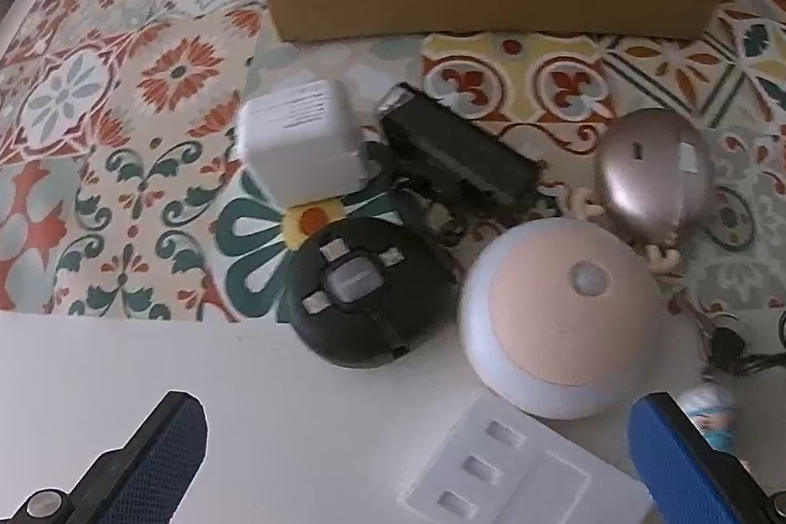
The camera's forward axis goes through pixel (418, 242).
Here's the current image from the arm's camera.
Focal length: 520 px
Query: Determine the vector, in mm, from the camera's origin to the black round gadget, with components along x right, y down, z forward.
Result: (-16, 12, 170)
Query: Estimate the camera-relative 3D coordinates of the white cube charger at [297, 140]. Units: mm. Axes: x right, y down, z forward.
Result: (-42, -39, 177)
